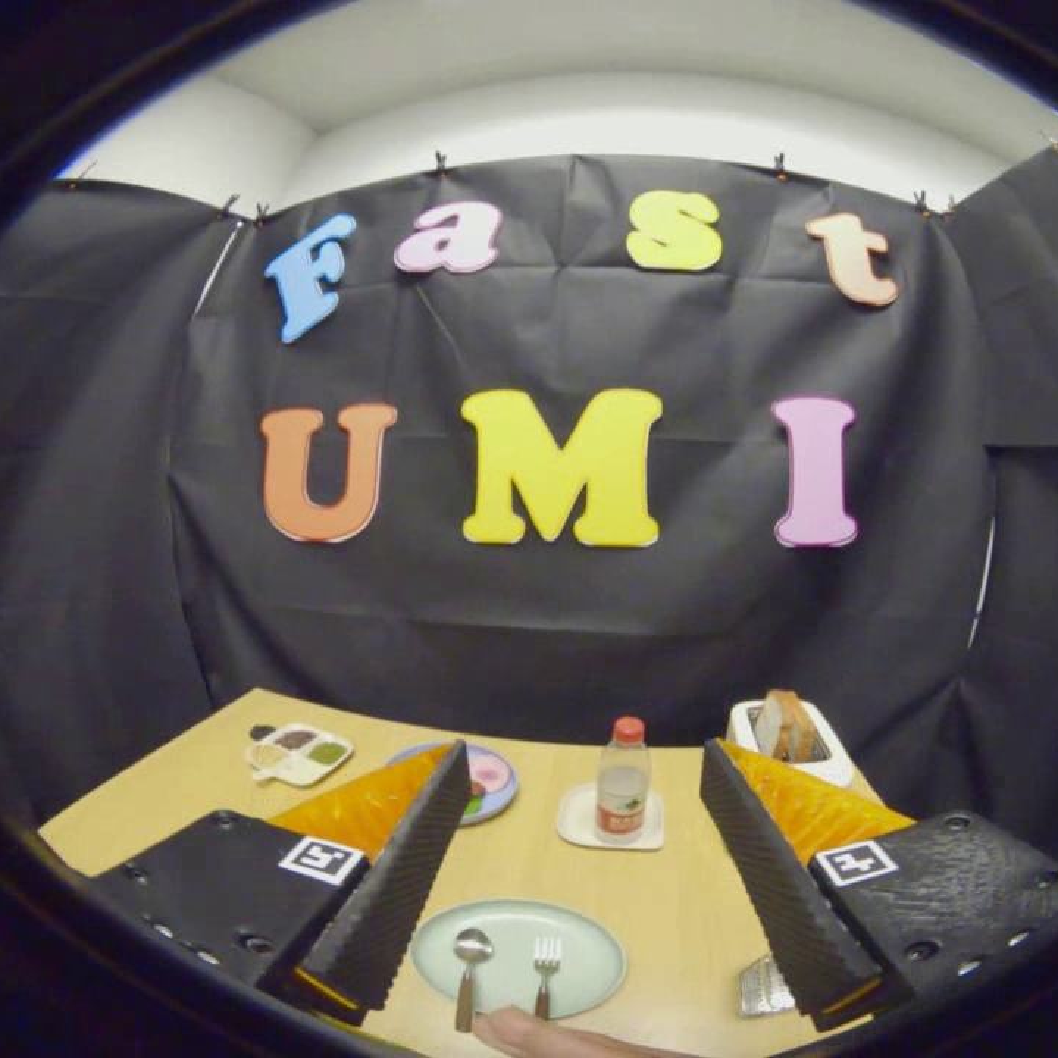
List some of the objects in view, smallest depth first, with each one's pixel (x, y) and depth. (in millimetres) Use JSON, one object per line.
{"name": "white divided tray", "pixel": [836, 767], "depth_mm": 397}
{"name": "bottle with red cap", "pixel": [623, 779], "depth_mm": 445}
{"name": "brown bread slice", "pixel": [783, 729], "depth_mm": 468}
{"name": "white divided tray", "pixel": [285, 756], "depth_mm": 547}
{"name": "yellow letter M", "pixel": [604, 456], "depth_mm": 806}
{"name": "orange letter U", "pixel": [287, 434], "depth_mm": 807}

